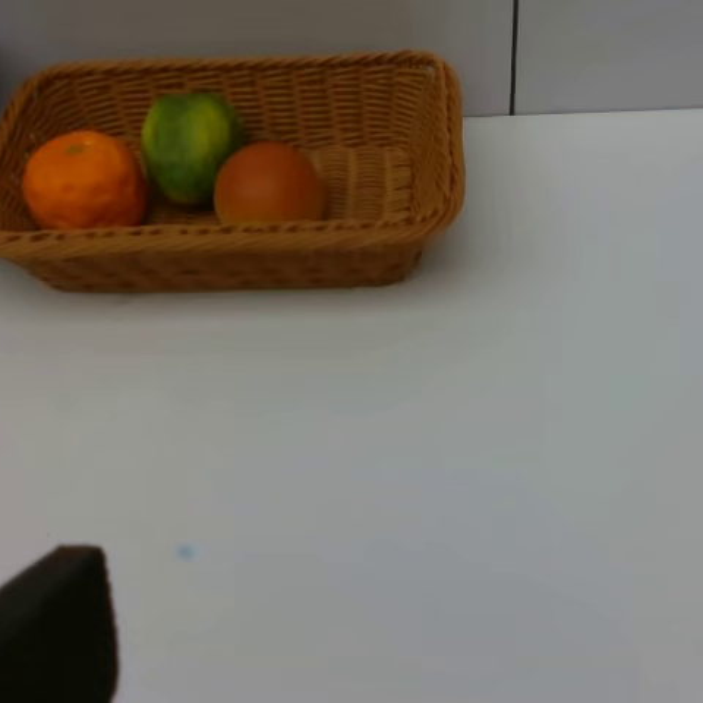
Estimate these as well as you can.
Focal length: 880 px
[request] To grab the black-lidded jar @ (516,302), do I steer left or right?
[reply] not in this picture
